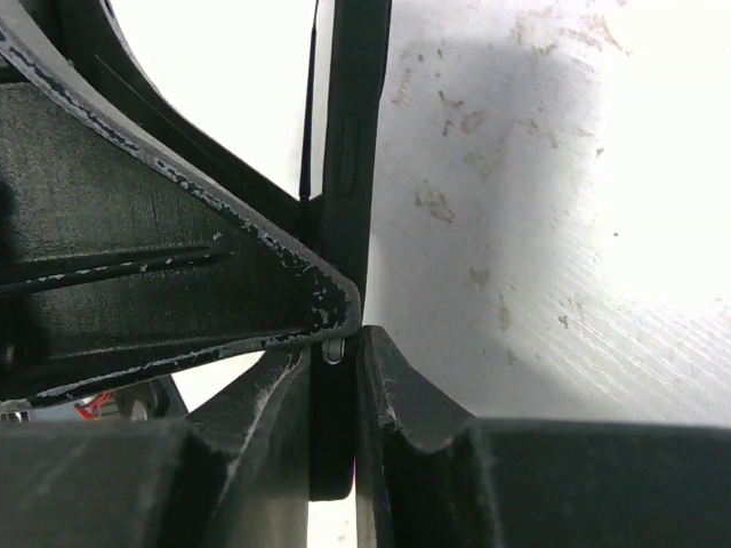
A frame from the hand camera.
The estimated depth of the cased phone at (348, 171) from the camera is 11.4 centimetres.
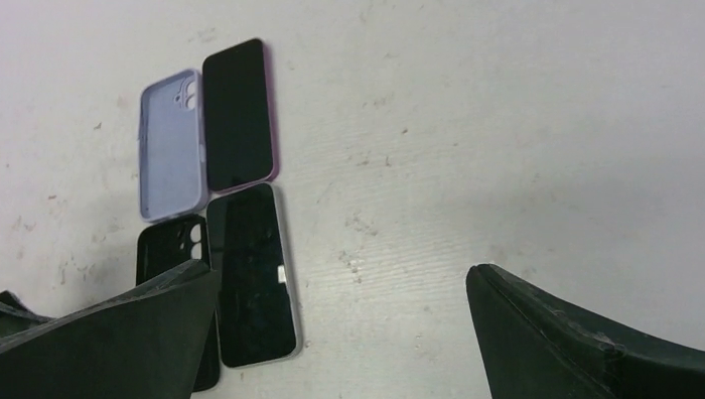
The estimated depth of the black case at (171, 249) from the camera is 40.0 centimetres.
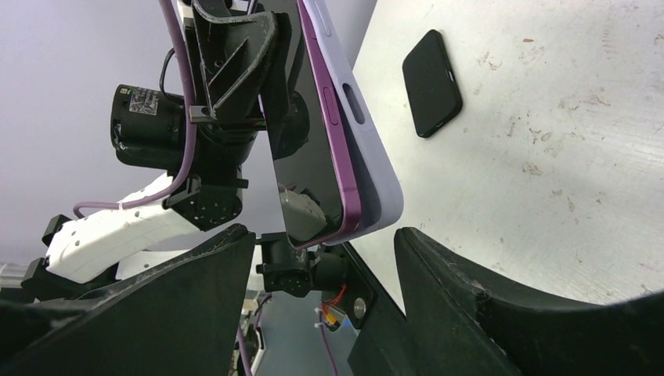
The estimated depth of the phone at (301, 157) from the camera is 16.3 centimetres.
